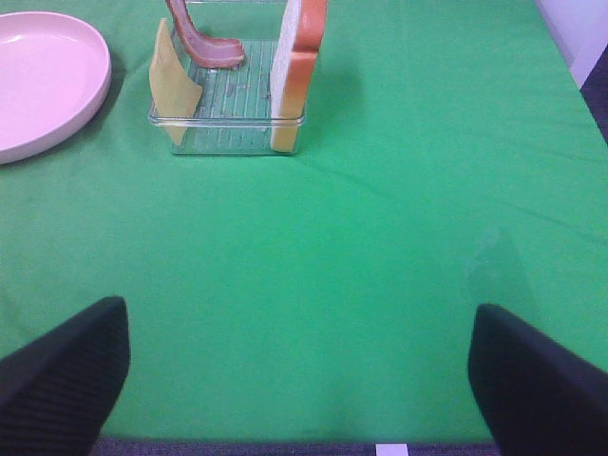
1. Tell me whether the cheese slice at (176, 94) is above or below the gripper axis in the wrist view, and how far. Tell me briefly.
Just 17 millimeters up.
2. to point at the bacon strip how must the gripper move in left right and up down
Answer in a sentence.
Move the gripper 88 millimeters to the left and 49 millimeters up.
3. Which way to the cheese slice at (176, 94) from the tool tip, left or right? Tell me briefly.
My answer: left.
